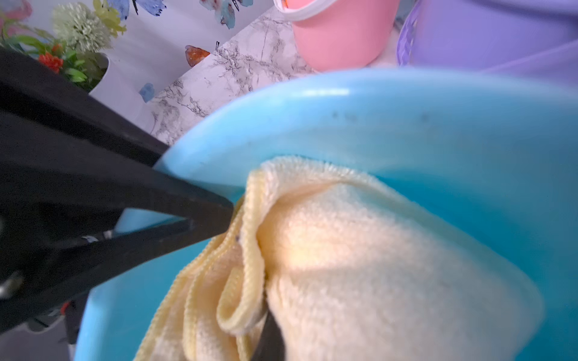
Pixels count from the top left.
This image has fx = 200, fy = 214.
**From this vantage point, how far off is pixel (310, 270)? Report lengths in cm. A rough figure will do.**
6 centimetres

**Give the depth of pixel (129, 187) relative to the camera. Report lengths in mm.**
57 millimetres

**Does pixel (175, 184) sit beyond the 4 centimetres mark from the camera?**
yes

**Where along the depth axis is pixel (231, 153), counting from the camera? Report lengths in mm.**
66 millimetres

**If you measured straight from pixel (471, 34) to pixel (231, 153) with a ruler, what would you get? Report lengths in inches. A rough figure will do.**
8 inches

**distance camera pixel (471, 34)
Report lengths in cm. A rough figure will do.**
16 centimetres

